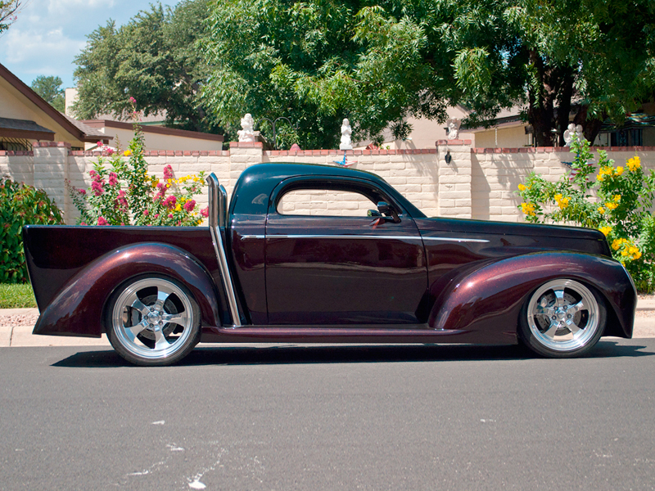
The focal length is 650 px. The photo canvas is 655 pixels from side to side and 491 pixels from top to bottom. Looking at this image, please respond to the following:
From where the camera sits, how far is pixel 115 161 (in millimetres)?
10508

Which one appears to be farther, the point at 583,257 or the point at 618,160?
the point at 618,160

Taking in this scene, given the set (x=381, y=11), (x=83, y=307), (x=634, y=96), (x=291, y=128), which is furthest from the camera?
(x=291, y=128)

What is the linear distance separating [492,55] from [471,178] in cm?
352

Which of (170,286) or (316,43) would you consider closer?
(170,286)

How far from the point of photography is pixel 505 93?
1502 centimetres

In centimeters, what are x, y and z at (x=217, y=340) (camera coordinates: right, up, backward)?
(-91, -78, -533)

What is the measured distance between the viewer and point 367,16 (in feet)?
42.6

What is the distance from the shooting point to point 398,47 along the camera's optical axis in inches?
486

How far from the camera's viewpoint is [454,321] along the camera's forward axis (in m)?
5.36

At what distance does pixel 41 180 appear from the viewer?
11859mm

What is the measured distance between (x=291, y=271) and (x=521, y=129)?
68.8ft

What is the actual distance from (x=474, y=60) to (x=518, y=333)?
299 inches

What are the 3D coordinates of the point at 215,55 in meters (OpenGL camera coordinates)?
(-3.22, 5.48, -18.58)

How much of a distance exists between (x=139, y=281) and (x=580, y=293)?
3.72 metres

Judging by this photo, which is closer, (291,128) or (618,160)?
(618,160)

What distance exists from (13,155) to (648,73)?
430 inches

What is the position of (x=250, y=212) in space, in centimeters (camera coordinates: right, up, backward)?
(-67, 29, -556)

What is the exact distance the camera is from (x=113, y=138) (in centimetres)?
2444

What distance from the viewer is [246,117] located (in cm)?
1227

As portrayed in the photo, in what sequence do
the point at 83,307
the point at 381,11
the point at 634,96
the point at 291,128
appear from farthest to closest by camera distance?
the point at 291,128 → the point at 381,11 → the point at 634,96 → the point at 83,307

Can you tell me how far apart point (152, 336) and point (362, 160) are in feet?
23.5

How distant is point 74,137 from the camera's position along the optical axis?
21.5 metres
